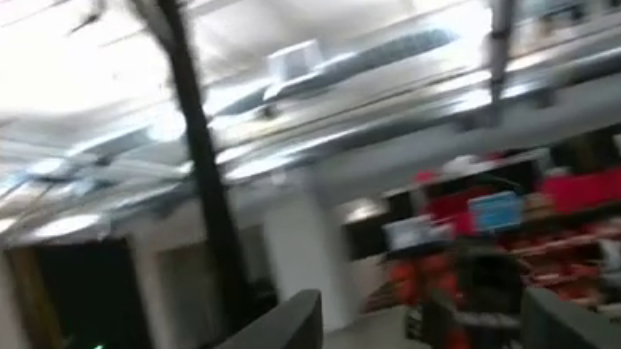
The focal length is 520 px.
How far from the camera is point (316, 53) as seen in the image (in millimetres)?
4627

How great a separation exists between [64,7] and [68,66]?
2.371 feet

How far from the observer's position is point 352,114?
5.68m

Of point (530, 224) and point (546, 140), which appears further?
point (546, 140)

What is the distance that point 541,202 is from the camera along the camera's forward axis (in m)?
2.31

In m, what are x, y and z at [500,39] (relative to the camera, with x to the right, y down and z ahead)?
(1.276, -0.904, 3.415)

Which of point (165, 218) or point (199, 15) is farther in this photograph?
point (165, 218)

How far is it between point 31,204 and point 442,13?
13.592ft

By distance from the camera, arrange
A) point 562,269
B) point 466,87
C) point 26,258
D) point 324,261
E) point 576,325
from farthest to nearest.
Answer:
point 324,261, point 466,87, point 26,258, point 562,269, point 576,325

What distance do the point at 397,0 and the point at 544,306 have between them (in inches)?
174.89

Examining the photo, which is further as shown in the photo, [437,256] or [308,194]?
[308,194]

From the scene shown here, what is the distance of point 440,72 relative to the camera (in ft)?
17.42

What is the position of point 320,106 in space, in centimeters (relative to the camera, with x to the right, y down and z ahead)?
(13.0, -71.4, 562.0)

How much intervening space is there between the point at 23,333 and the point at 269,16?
8.942ft

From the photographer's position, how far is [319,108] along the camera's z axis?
5644mm

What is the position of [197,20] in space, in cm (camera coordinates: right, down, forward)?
(-79.8, -110.6, 394.8)

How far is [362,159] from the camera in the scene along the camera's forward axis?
20.268 feet

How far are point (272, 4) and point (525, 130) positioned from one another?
10.618ft

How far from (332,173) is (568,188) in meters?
4.09

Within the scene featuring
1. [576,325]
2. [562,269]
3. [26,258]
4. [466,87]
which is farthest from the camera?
[466,87]

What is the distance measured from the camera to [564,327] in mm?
78

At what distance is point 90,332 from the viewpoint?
9.555 feet

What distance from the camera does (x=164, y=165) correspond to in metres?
5.71
